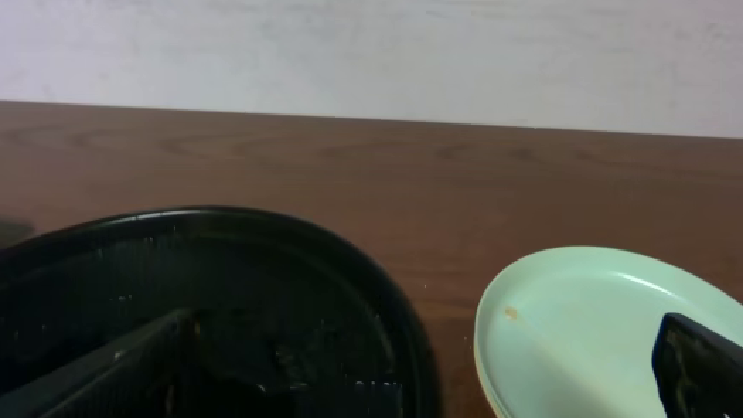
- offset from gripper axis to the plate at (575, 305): Right 10.7 centimetres, down 14.0 centimetres
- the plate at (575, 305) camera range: 32.3 centimetres
